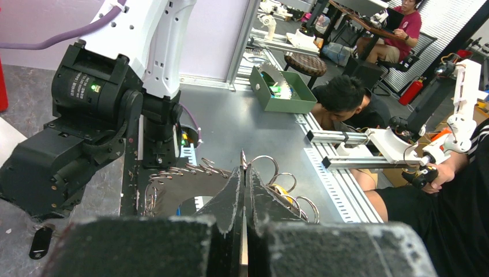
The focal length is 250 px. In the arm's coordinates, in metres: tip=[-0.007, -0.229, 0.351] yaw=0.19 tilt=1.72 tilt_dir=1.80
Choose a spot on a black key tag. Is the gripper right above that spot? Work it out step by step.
Black key tag: at (40, 247)
Going straight down, the gripper lands: below the picture
Offset right in the picture: about -0.226 m
Offset up in the picture: about 0.074 m
Picture right, in the arm's axes = (cos(yaw), sin(yaw)) = (cos(0.19), sin(0.19)) = (0.982, 0.189)
Picture up, in the arm's axes = (-sin(yaw), cos(yaw)) = (-0.189, 0.982)
Move = offset right * picture right + offset up * picture up = -0.226 * (0.982, 0.189) + 0.074 * (-0.189, 0.982) = (-0.236, 0.030) m
New position = tip + move = (-0.007, -0.229) + (-0.236, 0.030) = (-0.243, -0.199) m
Length of the move = sqrt((-0.236)^2 + 0.030^2) = 0.238 m
Lined up (within 0.02 m)? 0.238 >= 0.02, so no
